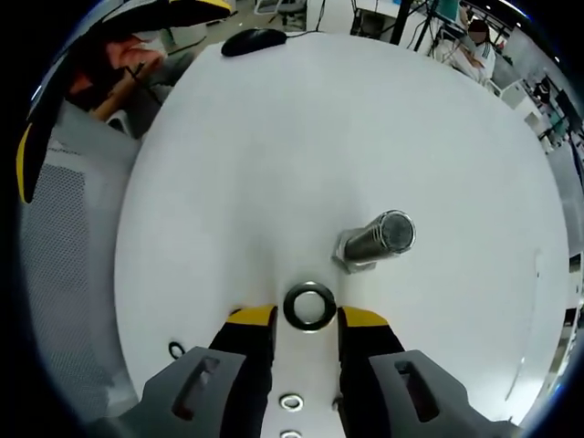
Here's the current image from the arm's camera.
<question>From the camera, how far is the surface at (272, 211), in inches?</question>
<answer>About 5.5 in.</answer>
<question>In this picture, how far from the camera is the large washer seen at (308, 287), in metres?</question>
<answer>About 0.125 m.</answer>
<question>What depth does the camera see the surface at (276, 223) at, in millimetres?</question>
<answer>About 137 mm.</answer>
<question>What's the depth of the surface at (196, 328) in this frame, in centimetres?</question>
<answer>About 11.6 cm.</answer>
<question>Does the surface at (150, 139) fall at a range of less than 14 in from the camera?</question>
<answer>Yes.</answer>
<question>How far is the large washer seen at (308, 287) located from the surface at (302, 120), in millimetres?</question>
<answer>About 143 mm.</answer>
